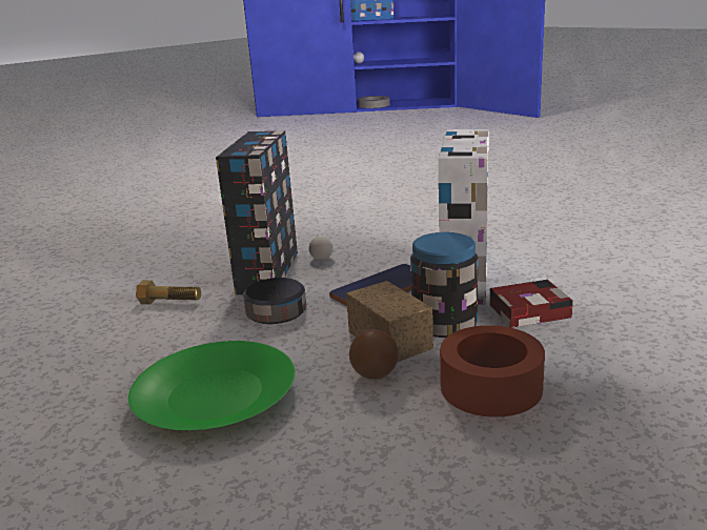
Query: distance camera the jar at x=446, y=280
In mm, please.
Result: 831mm
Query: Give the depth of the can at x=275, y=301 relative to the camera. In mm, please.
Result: 920mm
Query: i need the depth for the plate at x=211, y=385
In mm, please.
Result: 793mm
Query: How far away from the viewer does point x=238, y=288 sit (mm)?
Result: 1024mm
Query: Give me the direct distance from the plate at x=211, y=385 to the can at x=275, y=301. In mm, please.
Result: 166mm
